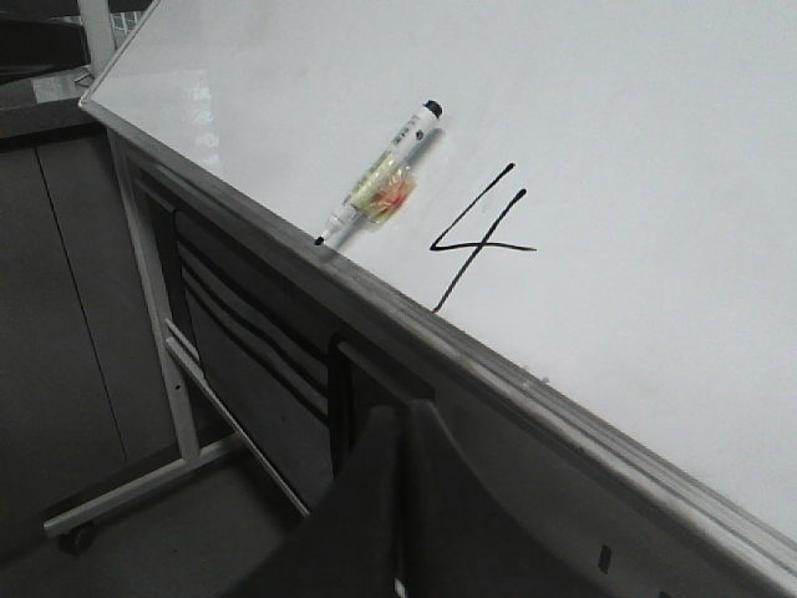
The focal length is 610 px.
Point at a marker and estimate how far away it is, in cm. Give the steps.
Position in the image: (386, 177)
Edge pixels: (369, 168), (405, 197)
Apparent span = √((405 − 369)² + (197 − 168)²) = 46 px
Real span ≈ 3.2 cm
Depth = focal length × real span ÷ apparent span = 610 × 3.2 ÷ 46 = 42.4 cm
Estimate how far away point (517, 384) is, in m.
0.32
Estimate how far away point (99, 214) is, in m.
1.02
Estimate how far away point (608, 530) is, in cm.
35.3
